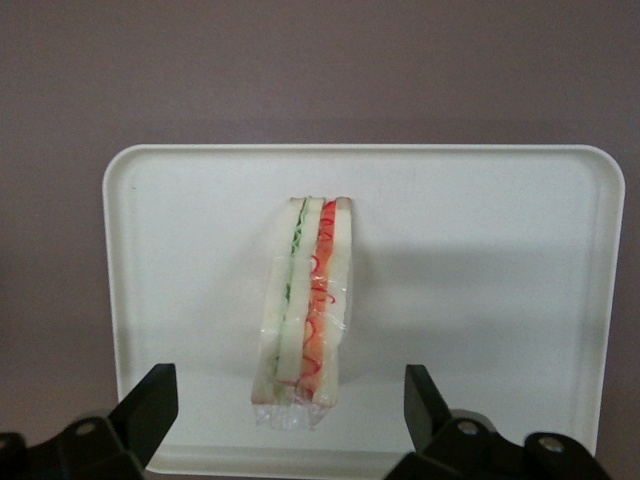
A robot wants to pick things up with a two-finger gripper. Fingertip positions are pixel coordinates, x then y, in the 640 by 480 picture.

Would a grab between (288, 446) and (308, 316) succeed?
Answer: No

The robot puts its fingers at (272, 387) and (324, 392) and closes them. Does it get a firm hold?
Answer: No

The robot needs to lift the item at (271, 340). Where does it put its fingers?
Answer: [[240, 309], [372, 302]]

